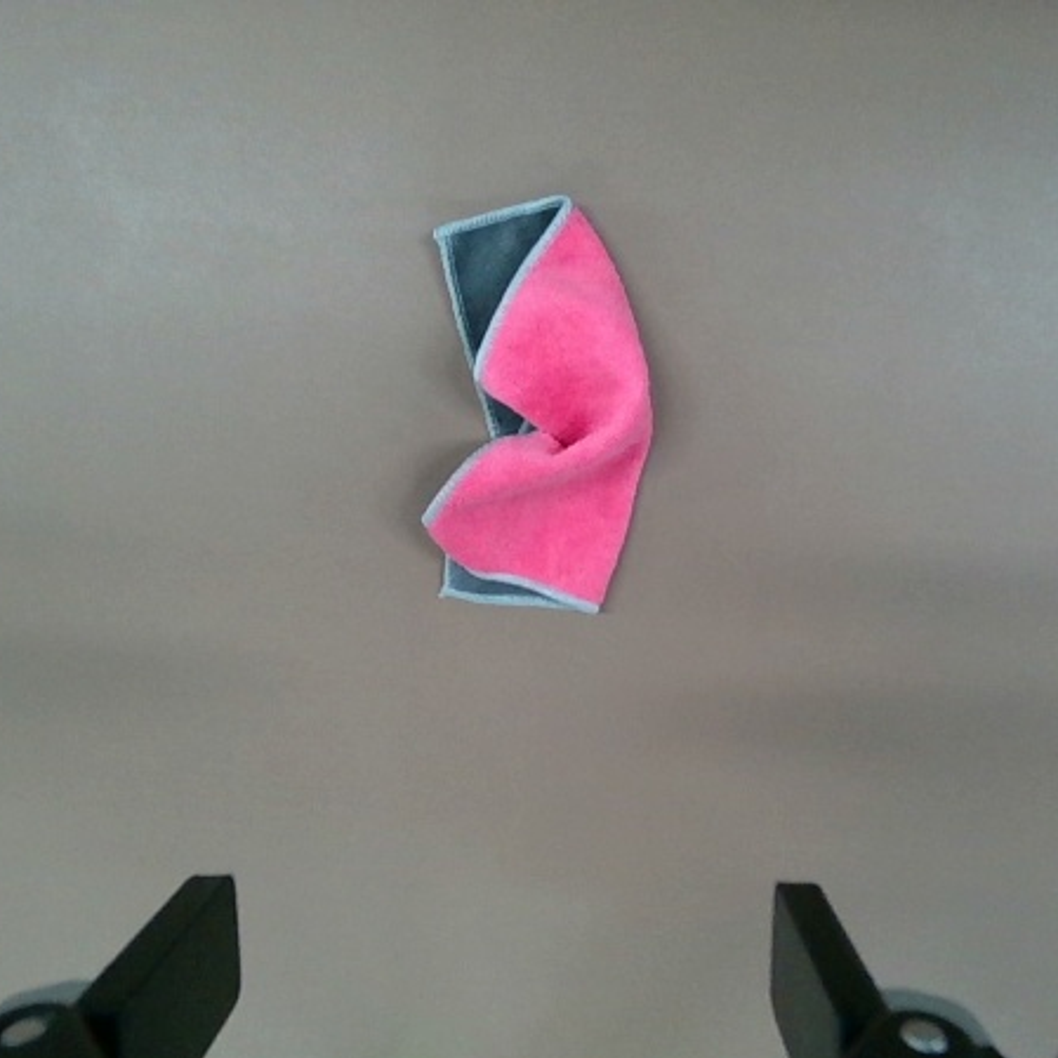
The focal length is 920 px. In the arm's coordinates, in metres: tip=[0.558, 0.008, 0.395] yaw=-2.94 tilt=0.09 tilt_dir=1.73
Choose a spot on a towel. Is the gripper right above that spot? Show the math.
Towel: at (529, 519)
Spot straight below the gripper: (551, 535)
Error right in the picture ≈ -0.013 m
Error up in the picture ≈ 0.011 m
Picture right, in the arm's axes = (cos(yaw), sin(yaw)) = (cos(-2.94), sin(-2.94)) = (-0.980, -0.200)
Picture up, in the arm's axes = (-sin(yaw), cos(yaw)) = (0.200, -0.980)
Move = error right × picture right + error up × picture up = -0.013 × (-0.980, -0.200) + 0.011 × (0.200, -0.980) = (0.015, -0.008) m
Goal = tip + move = (0.558, 0.008) + (0.015, -0.008) = (0.573, 0.000) m
Distance to move = √(0.015² + (-0.008)²) = 0.017 m
Lined up (within 0.02 m)? 0.017 < 0.02, so yes
